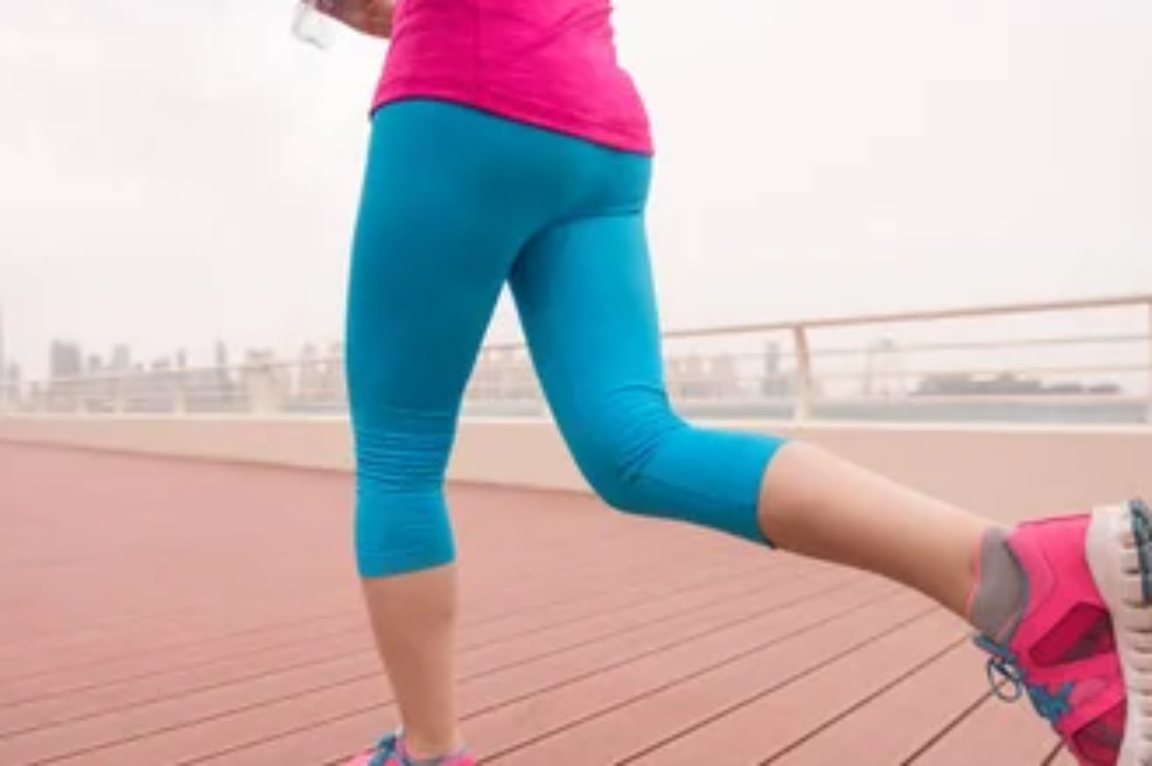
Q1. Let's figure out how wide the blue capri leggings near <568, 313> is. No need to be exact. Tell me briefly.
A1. Looks like 343 millimeters.

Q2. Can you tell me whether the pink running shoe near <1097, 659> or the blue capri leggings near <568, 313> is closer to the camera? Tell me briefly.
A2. That's the pink running shoe.

